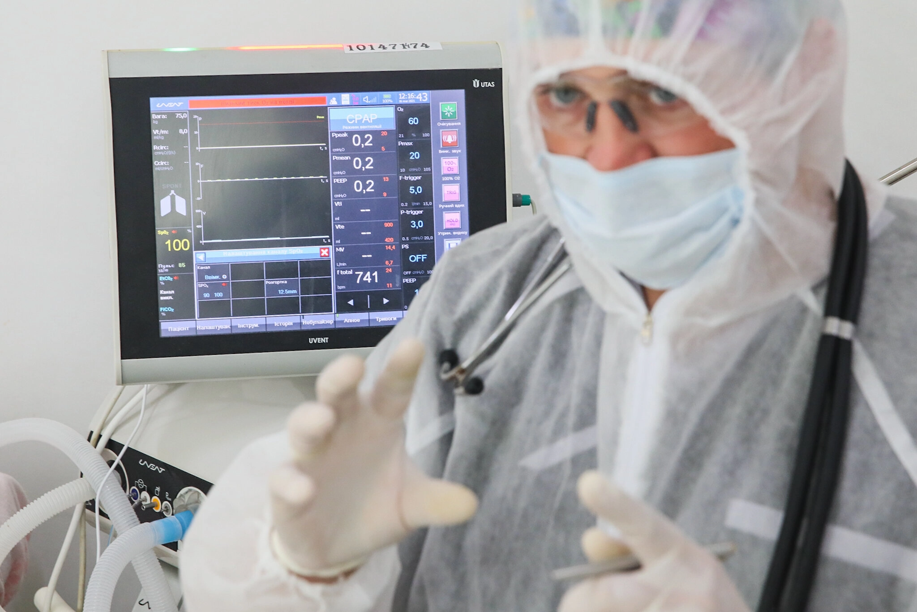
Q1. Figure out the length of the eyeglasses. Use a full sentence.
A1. In real life, the eyeglasses is about 0.123 m long.

